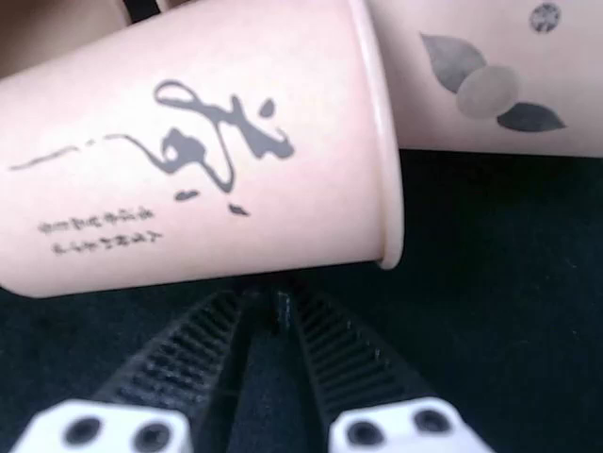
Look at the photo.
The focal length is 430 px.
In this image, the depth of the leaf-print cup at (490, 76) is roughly 0.099 m.
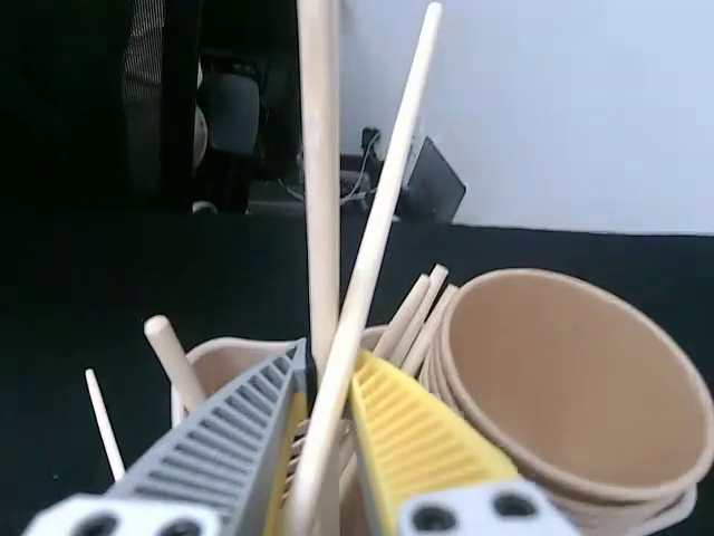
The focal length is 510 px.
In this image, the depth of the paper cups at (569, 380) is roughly 0.184 m.
